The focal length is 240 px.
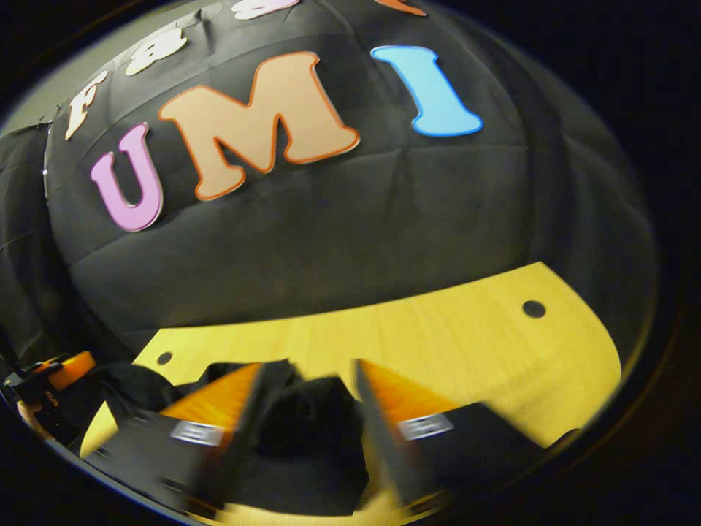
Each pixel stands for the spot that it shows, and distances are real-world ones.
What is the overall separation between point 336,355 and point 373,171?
1.307 feet

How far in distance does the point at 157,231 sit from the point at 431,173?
2.134 feet

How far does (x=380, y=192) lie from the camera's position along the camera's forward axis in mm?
459

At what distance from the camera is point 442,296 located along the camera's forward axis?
509 millimetres

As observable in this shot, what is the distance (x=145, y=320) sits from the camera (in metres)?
0.58

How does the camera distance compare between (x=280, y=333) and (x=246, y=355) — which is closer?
(x=246, y=355)

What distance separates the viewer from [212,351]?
0.47m

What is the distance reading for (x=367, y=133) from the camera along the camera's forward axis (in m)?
0.41

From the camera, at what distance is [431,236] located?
0.50 meters

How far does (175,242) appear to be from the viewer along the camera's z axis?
47.2cm

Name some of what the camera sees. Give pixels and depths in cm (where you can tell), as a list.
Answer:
- garment [306,431]
- table [459,343]: 37.2 cm

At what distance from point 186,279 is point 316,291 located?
1.137 feet

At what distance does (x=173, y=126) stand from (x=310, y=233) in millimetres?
435

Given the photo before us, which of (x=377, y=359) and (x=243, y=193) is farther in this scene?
(x=243, y=193)

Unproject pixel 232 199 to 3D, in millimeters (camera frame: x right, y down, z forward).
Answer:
(-237, -159, 445)

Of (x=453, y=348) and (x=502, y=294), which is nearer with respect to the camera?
(x=453, y=348)

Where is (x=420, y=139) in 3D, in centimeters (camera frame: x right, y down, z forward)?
(15.3, -27.7, 41.1)

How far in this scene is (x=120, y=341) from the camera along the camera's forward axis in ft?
2.05
